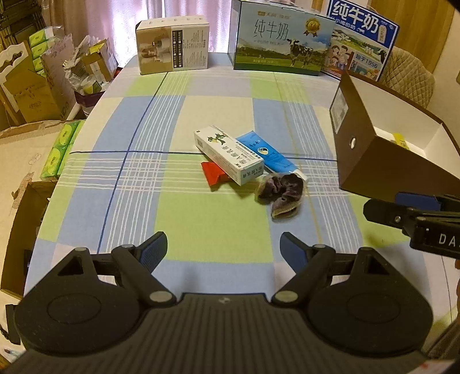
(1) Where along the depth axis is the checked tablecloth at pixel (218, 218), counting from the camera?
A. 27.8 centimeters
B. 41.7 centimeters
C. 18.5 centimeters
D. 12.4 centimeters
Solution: A. 27.8 centimeters
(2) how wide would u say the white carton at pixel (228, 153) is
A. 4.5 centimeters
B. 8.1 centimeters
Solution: A. 4.5 centimeters
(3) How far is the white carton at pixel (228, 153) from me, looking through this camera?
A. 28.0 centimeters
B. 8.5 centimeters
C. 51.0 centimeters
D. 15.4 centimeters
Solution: A. 28.0 centimeters
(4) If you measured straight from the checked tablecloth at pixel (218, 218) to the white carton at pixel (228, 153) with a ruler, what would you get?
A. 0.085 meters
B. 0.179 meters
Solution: A. 0.085 meters
